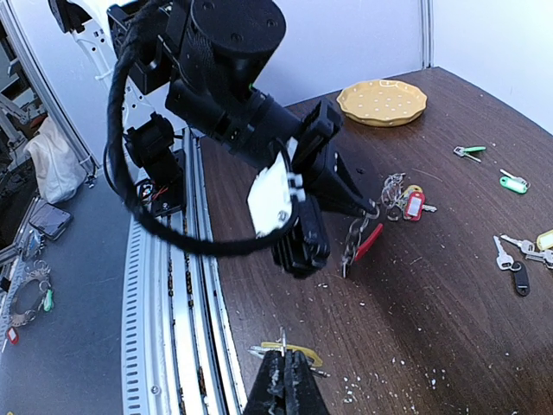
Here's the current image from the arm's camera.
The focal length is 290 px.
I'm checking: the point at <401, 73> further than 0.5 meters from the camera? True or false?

True

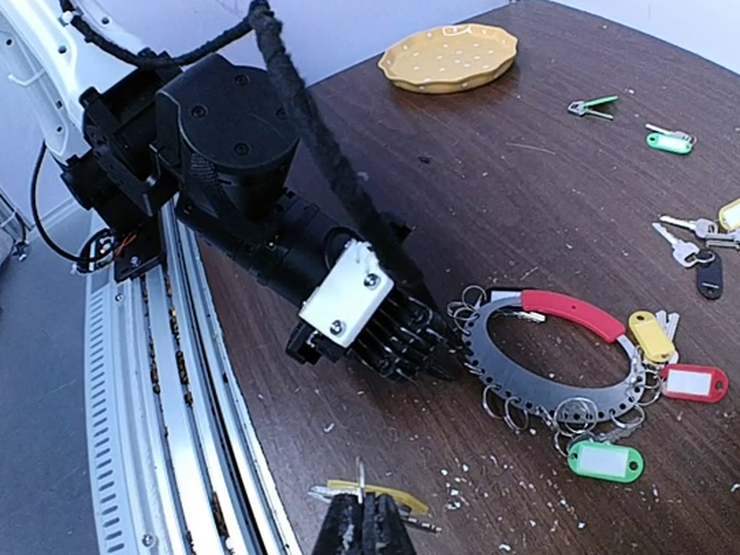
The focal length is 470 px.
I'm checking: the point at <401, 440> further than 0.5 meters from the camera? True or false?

False

